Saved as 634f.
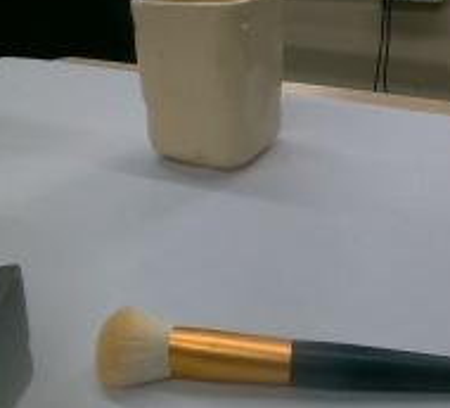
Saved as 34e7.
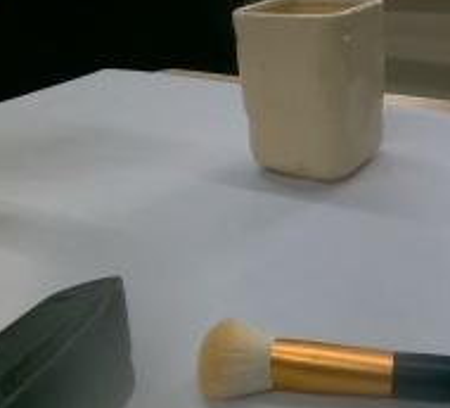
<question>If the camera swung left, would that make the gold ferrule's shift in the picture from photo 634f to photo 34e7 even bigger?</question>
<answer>yes</answer>
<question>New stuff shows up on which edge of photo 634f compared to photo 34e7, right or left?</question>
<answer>right</answer>
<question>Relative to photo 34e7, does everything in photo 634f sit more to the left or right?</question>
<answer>left</answer>
